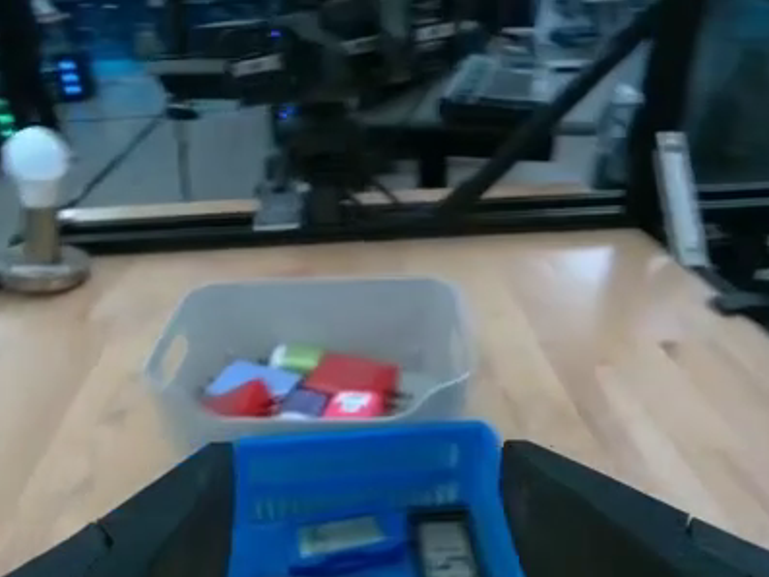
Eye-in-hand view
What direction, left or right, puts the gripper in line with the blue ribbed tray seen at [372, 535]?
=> Right.
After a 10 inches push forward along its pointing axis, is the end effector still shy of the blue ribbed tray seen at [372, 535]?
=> Nope.
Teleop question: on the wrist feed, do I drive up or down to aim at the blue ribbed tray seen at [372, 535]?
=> Down.
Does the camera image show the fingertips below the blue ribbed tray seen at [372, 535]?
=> Nope.
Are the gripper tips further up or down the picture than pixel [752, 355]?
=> Down.
